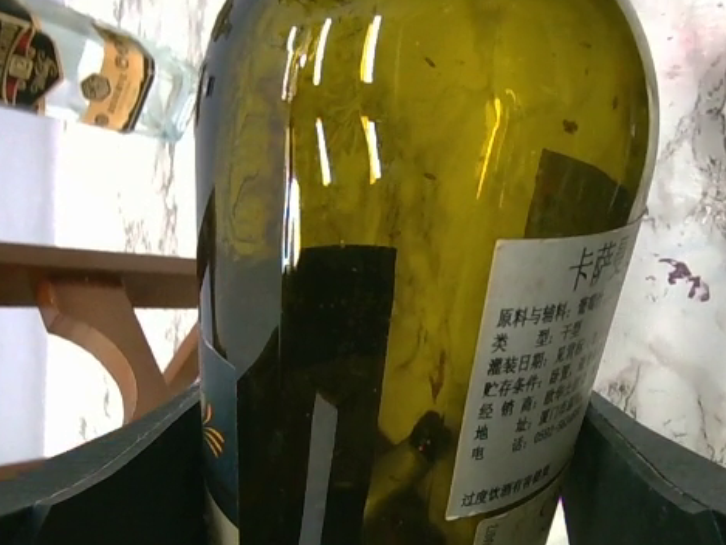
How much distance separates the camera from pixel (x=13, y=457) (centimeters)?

65.5 centimeters

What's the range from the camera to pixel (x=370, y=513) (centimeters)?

8.8 centimeters

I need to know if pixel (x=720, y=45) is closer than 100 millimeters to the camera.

no

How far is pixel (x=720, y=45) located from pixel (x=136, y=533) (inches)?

10.6 inches

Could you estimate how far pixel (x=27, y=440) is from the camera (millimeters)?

664 millimeters

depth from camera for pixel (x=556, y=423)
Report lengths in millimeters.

91 millimeters

